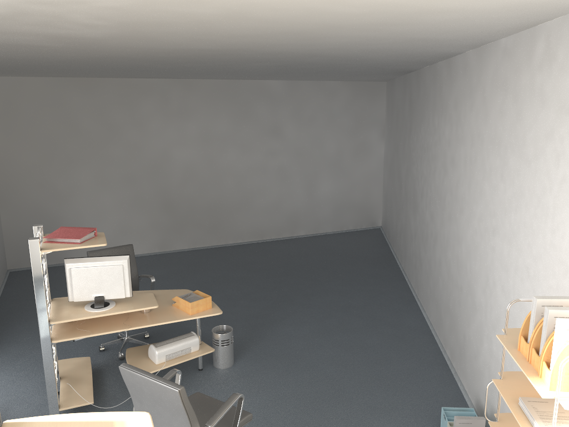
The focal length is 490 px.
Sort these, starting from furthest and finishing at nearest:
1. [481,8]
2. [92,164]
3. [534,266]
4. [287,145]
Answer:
1. [287,145]
2. [92,164]
3. [534,266]
4. [481,8]

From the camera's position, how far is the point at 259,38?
3.45 meters

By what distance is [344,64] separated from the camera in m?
5.73

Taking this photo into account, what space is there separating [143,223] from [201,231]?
1031 mm

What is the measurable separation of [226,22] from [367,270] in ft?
18.2

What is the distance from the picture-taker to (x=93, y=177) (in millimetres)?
8050

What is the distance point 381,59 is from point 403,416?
11.3 ft

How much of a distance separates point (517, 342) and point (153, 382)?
1.93 meters

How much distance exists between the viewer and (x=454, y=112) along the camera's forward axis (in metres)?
4.83

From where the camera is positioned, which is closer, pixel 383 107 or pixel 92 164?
pixel 92 164

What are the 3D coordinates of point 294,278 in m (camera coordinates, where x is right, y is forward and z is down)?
(0.15, 7.38, 0.98)

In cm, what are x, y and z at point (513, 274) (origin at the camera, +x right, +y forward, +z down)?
(156, 335, 41)

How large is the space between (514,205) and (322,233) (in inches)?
262

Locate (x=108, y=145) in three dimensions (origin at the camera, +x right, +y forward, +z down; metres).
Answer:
(-2.88, 8.04, -1.11)

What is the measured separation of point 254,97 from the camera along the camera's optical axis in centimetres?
884

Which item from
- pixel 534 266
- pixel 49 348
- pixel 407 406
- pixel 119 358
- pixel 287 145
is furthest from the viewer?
pixel 287 145

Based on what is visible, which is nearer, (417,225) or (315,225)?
(417,225)

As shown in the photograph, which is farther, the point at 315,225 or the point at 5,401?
the point at 315,225

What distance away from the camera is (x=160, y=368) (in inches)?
170

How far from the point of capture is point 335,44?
12.5ft

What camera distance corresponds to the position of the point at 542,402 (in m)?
2.29

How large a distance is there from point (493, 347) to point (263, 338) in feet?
8.39

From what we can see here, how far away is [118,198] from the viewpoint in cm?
826
